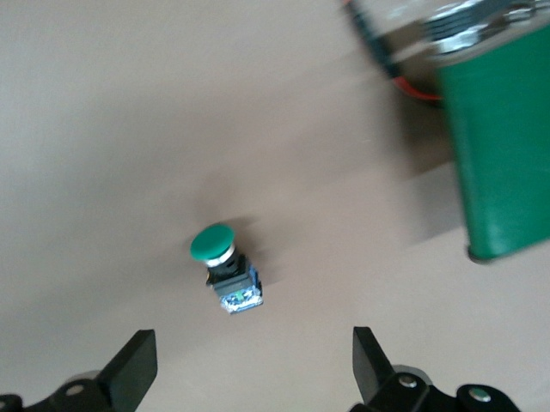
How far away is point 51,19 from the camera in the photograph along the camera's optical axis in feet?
0.673

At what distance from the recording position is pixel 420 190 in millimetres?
291

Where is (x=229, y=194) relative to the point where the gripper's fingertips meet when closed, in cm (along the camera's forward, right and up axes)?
(11.1, -2.9, 7.5)

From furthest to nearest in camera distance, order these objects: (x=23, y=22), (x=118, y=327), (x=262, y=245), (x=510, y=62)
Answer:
(x=118, y=327)
(x=262, y=245)
(x=23, y=22)
(x=510, y=62)

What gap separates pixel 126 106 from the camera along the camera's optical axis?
0.234 metres

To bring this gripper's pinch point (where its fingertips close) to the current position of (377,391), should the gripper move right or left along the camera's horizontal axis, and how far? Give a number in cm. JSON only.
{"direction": "right", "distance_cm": 4.2}

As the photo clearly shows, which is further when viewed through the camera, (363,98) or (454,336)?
(454,336)

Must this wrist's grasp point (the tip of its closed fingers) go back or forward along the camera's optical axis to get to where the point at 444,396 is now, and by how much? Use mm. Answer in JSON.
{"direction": "back", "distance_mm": 59}

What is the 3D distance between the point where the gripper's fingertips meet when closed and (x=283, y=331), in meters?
0.206

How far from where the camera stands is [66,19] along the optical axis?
0.206 metres

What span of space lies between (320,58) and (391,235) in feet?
0.560

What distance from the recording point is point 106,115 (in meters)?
0.235

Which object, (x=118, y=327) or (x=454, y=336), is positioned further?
(x=454, y=336)

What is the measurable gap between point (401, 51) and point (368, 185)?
10.5cm

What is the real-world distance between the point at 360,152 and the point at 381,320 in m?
0.200

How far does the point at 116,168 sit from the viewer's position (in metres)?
0.254

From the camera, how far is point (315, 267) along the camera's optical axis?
0.320 m

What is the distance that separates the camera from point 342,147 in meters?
0.265

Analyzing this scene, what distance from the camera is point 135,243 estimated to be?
0.287 metres

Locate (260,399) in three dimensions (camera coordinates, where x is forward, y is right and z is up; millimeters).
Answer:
(411, -21, -236)

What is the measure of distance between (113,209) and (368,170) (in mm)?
212

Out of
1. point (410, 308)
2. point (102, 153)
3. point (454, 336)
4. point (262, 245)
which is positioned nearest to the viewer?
point (102, 153)

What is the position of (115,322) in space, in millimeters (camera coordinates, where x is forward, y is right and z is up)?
(327, -160, -111)

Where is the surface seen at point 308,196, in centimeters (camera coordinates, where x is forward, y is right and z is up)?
(28.3, 2.7, 1.2)

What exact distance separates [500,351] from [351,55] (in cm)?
40.8

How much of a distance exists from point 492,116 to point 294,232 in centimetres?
17.1

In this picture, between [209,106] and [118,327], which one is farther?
[118,327]
